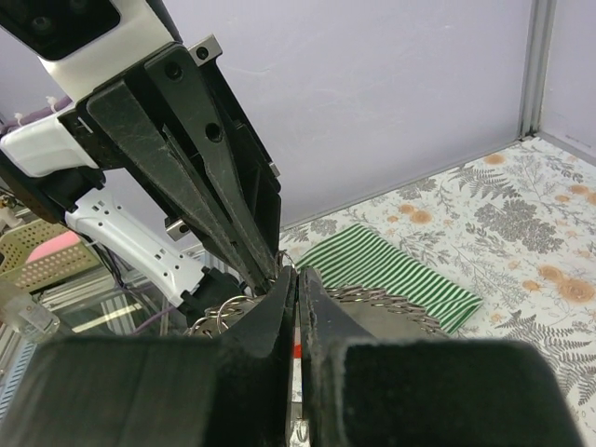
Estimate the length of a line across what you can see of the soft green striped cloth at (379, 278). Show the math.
Physical size: about 28.0 cm
Edges: (322, 242), (458, 327)
Size in the image = sqrt((458 - 322)^2 + (327 - 242)^2) = 160 px
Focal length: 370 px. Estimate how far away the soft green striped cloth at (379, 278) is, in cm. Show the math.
Depth = focal length * physical size / size in the image = 370 * 28.0 / 160 = 64.8 cm
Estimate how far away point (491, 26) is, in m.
0.71
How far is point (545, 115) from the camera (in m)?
0.82
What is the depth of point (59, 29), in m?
0.15
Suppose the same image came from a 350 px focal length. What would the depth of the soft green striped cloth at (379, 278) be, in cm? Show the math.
Depth = focal length * physical size / size in the image = 350 * 28.0 / 160 = 61.2 cm
